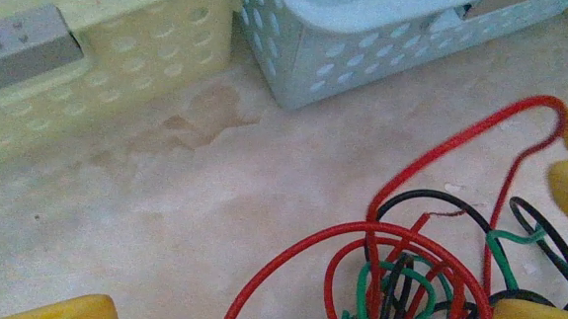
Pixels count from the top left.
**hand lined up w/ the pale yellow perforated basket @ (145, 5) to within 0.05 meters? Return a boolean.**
False

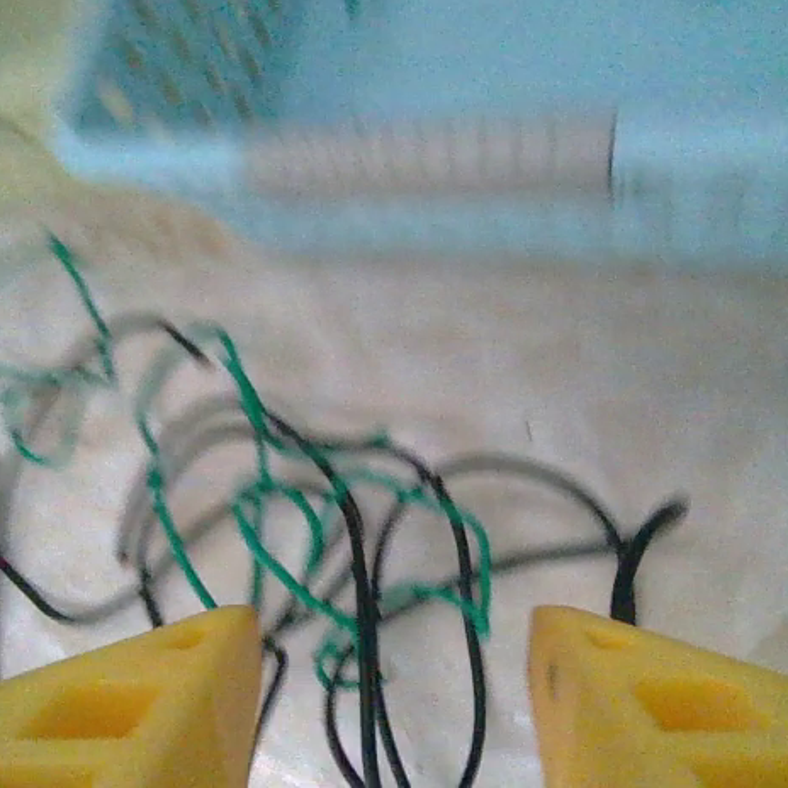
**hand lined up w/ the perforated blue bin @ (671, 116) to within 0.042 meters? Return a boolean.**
False

